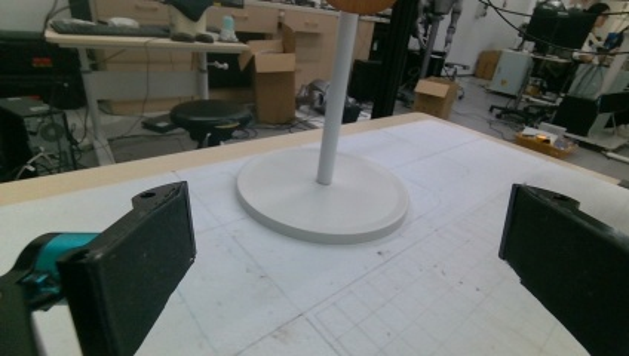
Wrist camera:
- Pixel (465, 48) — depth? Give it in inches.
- About 187.0 inches
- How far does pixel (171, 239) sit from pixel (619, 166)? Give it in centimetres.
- About 348.4 centimetres
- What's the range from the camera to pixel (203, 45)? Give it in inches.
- About 57.2 inches
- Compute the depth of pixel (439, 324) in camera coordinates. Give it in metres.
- About 0.244 metres
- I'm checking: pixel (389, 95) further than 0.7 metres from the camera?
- Yep
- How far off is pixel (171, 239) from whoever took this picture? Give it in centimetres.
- About 7.9 centimetres
